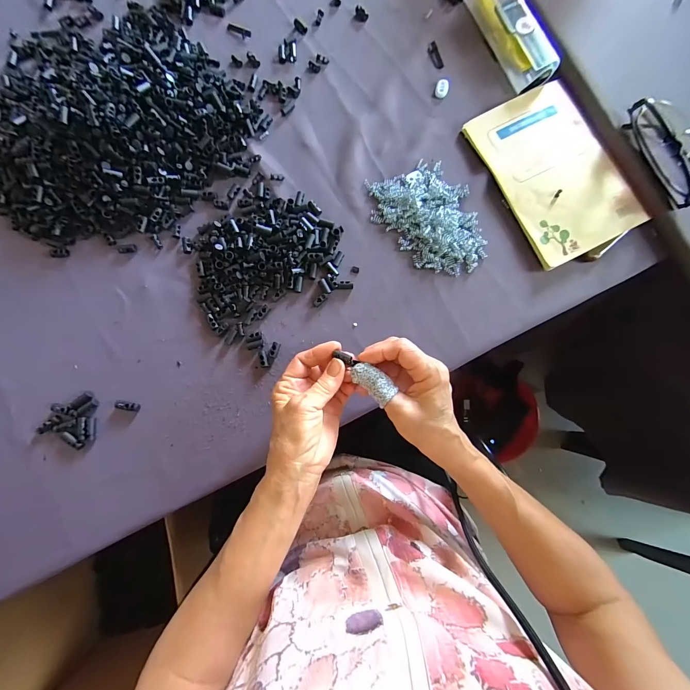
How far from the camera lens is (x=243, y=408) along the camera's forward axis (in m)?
0.353

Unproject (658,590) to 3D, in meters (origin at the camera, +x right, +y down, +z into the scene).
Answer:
(1.216, 0.952, 1.212)

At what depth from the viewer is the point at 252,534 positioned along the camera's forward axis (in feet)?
0.842

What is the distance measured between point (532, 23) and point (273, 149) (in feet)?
1.145

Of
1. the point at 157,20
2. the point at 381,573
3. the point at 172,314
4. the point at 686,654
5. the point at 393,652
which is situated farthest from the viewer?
the point at 686,654

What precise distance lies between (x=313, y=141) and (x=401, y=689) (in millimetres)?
505

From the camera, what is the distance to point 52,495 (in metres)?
0.342

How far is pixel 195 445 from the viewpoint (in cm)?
34.5

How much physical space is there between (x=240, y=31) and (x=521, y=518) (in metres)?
0.652

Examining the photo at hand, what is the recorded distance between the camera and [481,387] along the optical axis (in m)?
0.834

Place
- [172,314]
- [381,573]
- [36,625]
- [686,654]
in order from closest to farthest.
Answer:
[381,573] < [172,314] < [36,625] < [686,654]

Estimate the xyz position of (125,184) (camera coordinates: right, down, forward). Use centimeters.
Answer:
(-25.1, -18.4, 35.8)

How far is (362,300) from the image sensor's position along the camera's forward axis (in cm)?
36.6

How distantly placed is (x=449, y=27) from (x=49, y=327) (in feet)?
2.067

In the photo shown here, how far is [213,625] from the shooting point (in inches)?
9.74

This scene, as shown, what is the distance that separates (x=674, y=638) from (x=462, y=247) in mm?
1879

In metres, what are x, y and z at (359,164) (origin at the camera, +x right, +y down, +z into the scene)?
(0.018, -0.223, 0.387)

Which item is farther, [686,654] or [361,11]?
[686,654]

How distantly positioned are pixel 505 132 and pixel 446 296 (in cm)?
21.9

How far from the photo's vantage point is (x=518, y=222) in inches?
14.79

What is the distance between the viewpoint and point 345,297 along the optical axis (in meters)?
0.368

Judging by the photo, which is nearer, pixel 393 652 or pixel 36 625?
pixel 393 652
